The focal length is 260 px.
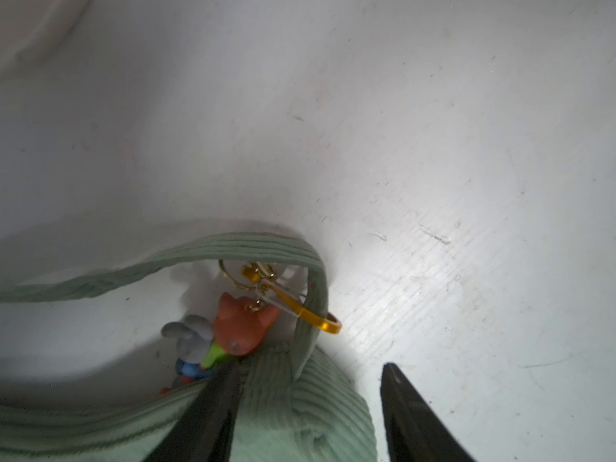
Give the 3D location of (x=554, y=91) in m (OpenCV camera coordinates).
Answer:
(0.110, -0.058, 0.113)

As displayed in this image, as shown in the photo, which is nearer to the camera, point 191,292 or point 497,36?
point 497,36

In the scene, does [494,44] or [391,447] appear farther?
[494,44]

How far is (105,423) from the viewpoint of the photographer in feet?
0.456

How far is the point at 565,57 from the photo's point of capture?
0.110 meters

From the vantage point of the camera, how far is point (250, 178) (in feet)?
0.420

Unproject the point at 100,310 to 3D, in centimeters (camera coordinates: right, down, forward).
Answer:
(-11.5, 4.1, 14.7)

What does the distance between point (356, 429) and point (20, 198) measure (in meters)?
0.196

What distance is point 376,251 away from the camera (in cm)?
13.2

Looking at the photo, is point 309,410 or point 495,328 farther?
point 495,328

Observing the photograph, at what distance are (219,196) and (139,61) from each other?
0.220 feet

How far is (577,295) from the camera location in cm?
13.2

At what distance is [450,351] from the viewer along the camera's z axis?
0.142 m

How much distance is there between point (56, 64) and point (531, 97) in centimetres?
21.9

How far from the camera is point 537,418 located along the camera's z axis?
0.489 ft

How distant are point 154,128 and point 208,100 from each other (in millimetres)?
30

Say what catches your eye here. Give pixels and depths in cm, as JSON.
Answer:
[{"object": "bag", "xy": [286, 403], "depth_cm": 10.6}]

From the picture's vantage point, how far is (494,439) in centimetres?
15.3
